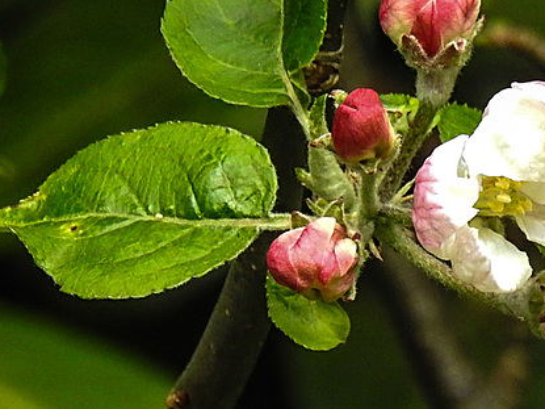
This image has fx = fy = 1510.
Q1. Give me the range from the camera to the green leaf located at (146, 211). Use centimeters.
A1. Depth: 20.1 cm.

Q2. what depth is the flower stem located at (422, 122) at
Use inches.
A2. About 7.7 in.

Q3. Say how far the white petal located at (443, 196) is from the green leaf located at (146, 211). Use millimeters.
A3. approx 43 mm

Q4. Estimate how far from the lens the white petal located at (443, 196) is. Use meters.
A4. It's 0.183 m away.

